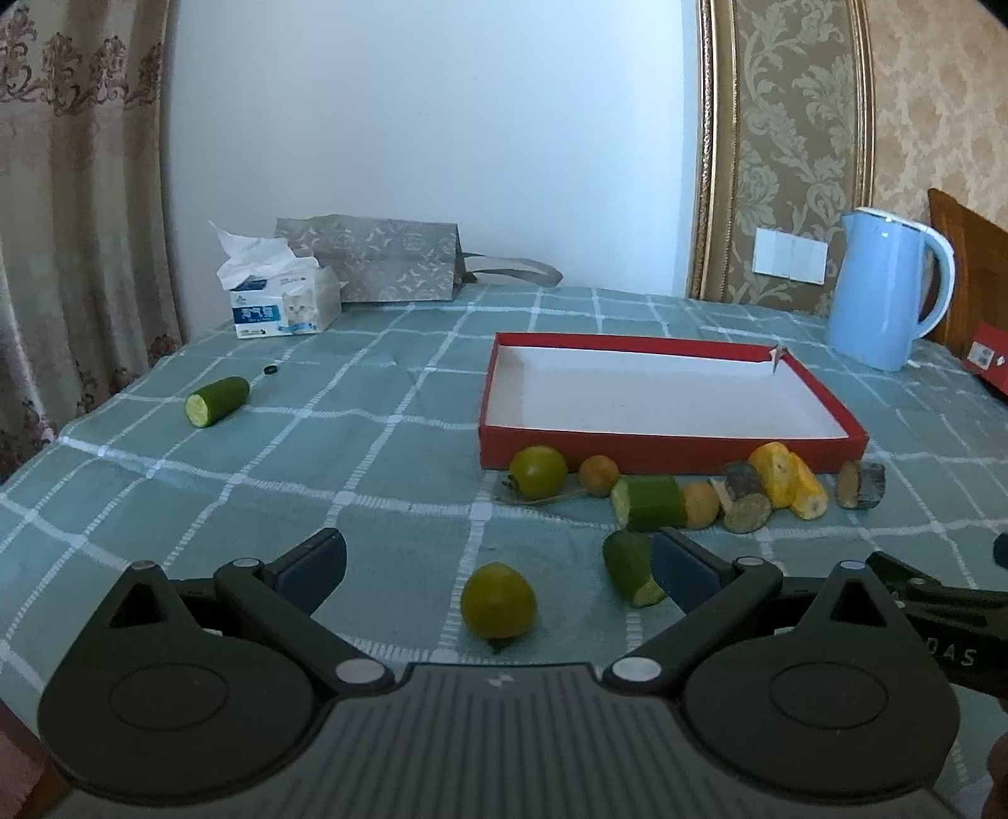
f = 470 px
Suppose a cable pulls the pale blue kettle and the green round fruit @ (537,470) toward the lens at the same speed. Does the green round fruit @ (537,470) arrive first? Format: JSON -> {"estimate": "yes"}
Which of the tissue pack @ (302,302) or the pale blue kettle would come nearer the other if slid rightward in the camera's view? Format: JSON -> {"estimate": "the tissue pack"}
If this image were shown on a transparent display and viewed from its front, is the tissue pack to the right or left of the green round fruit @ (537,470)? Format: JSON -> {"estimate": "left"}
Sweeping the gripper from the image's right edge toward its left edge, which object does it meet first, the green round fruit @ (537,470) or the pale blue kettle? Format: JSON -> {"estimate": "the pale blue kettle"}
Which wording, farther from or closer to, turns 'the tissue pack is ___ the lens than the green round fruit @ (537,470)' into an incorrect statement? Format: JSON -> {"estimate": "closer to"}
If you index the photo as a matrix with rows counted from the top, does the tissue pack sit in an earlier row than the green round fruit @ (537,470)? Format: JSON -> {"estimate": "yes"}
